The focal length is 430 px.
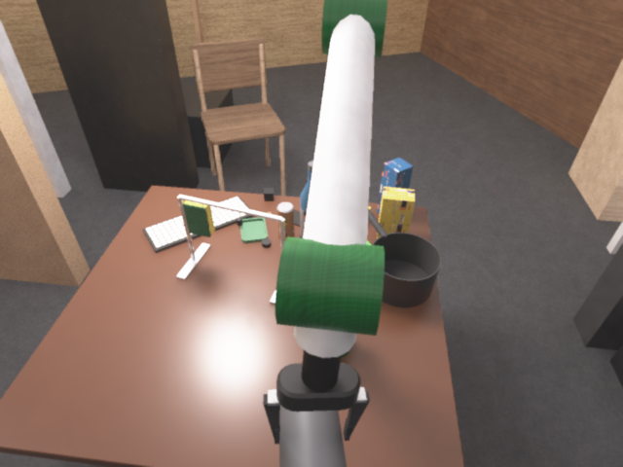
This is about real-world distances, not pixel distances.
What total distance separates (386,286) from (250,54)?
187.3 cm

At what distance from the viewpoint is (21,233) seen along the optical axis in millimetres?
1931

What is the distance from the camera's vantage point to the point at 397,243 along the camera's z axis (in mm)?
1322

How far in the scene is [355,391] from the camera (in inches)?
20.41

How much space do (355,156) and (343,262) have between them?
156 mm

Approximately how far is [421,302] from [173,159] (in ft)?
6.16

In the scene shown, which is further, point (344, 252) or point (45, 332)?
point (45, 332)

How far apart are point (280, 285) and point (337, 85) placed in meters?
0.31

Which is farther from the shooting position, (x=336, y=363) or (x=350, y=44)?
(x=350, y=44)

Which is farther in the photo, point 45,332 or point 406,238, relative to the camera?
point 45,332

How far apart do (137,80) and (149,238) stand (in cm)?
126.1

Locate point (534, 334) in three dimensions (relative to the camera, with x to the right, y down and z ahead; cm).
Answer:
(101.9, 46.0, 196.1)

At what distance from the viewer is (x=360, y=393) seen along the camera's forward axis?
553 mm

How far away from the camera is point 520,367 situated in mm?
1829

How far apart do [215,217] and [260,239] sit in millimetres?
197

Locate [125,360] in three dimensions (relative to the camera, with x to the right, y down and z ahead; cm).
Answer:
(-46.8, 31.9, 108.0)

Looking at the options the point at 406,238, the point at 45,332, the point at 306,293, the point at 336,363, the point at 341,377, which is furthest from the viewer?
the point at 45,332

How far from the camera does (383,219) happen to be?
138.7cm

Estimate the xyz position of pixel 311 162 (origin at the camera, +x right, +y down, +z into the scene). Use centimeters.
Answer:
(-0.1, -20.3, 123.9)

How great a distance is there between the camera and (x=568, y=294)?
2.15 m

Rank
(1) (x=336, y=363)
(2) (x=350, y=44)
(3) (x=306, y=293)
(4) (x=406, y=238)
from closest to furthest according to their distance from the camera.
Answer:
(3) (x=306, y=293) → (1) (x=336, y=363) → (2) (x=350, y=44) → (4) (x=406, y=238)

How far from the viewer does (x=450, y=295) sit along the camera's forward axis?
6.996 ft

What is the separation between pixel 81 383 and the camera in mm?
1030
